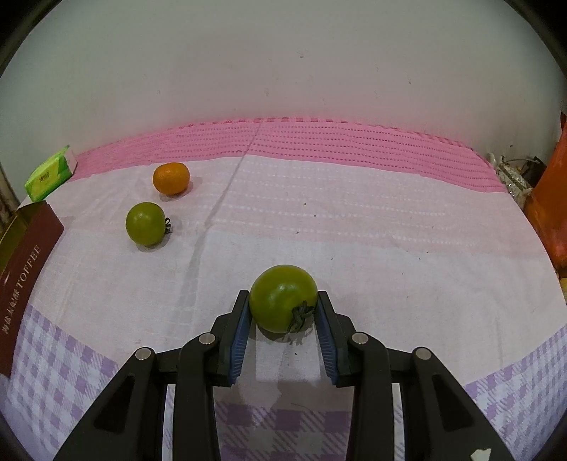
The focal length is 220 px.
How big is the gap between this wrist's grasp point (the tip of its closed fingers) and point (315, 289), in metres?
0.028

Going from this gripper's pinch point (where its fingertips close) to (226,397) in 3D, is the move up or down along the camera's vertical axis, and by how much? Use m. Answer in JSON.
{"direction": "down", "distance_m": 0.047}

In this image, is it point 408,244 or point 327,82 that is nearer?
point 408,244

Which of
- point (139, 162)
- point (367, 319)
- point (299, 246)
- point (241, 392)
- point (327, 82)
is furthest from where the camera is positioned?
point (327, 82)

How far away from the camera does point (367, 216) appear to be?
184 mm

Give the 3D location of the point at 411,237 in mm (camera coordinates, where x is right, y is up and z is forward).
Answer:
(113, 3, 168)

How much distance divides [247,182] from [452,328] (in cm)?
22.4

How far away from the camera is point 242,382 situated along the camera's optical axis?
99 millimetres

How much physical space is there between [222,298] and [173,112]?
389 millimetres

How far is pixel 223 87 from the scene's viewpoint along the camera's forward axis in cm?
30.4

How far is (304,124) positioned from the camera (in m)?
0.321

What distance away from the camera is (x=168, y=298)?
0.132m

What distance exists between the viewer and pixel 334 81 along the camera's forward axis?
0.944ft

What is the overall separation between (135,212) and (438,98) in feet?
1.628

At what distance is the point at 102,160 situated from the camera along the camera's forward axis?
0.302 m

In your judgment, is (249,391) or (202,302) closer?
(249,391)

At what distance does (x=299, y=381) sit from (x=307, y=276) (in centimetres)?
5.9

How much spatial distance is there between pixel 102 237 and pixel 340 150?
0.304 meters

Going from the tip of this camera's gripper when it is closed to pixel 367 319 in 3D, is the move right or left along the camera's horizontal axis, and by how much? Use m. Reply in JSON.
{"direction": "right", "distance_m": 0.052}

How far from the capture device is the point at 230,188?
20.9cm

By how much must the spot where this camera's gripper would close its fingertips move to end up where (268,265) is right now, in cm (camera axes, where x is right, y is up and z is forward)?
(-1.1, 2.0, 2.0)

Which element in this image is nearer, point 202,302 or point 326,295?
point 326,295

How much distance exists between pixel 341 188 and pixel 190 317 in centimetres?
17.7

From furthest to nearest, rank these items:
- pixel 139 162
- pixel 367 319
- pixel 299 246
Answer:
pixel 139 162, pixel 299 246, pixel 367 319

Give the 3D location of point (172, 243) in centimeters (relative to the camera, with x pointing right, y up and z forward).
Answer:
(-9.0, -0.2, 16.3)

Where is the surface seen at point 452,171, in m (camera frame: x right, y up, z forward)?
(0.269, 0.110, 0.257)

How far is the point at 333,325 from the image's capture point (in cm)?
8.6
